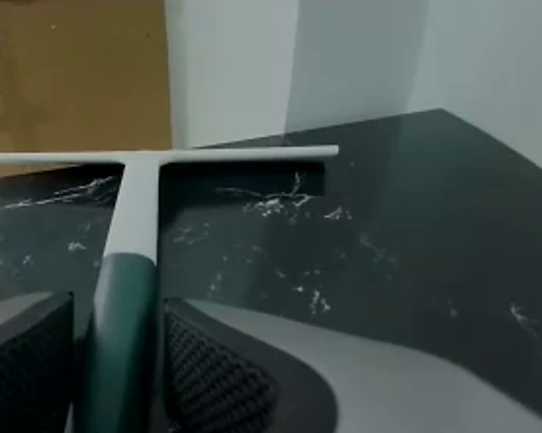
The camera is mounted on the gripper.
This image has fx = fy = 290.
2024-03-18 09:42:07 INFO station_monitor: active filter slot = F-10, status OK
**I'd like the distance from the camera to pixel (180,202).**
16.1 cm.

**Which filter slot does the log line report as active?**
F-10

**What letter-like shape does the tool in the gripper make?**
It is shaped like a letter T.

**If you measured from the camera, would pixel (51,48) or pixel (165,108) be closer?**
Pixel (51,48).

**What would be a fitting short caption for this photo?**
Gripper holding a green-and-white tool over a dark surface

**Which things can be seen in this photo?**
T-shaped tool, gripper fingers, dark veined surface, brown panel-like object, pale wall

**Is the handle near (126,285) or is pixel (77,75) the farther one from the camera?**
Pixel (77,75).

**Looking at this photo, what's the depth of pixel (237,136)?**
40.1 cm.

